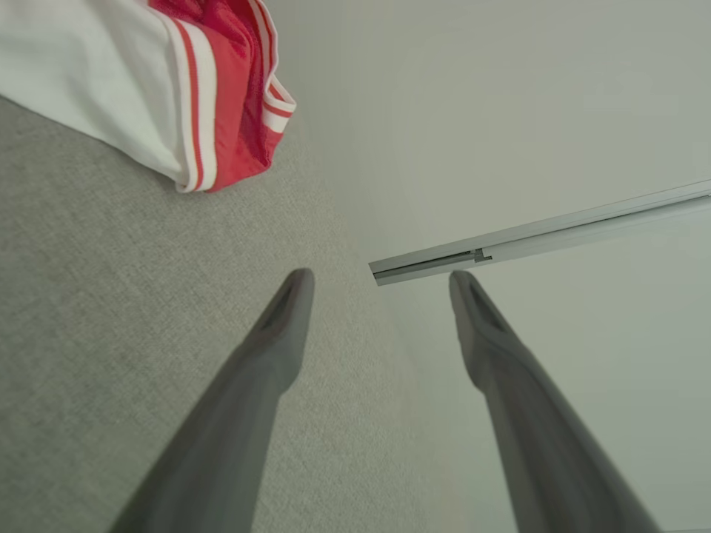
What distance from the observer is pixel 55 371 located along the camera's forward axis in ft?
0.445

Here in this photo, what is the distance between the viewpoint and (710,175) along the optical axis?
0.546 meters

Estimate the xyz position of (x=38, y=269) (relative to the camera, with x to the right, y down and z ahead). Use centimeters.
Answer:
(-11.3, 0.1, 13.7)

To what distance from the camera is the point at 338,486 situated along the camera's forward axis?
0.262m

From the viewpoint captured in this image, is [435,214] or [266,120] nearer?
[266,120]

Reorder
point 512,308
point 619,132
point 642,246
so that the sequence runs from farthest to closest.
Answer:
point 512,308, point 642,246, point 619,132

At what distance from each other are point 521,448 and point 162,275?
0.170 metres

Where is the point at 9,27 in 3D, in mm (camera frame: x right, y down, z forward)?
(-122, -84, 129)

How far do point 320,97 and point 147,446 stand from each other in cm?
63.1

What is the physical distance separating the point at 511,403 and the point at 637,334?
2.851 ft

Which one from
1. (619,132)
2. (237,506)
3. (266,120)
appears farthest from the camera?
(619,132)

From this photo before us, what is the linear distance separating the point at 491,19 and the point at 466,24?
1.54 inches

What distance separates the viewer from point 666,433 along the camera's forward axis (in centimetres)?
80.2

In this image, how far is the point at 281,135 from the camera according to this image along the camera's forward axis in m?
0.221

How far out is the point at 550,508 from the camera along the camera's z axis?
5.1 cm

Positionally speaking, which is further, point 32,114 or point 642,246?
point 642,246

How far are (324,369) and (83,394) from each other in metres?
0.161

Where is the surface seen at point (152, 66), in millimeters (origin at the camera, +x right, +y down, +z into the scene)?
(-85, -84, 156)

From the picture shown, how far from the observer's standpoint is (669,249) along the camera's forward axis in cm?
61.7

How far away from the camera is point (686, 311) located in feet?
2.164

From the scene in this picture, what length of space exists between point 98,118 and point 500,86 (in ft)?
1.940

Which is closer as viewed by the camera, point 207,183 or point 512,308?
point 207,183

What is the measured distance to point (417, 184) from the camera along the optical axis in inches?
27.08
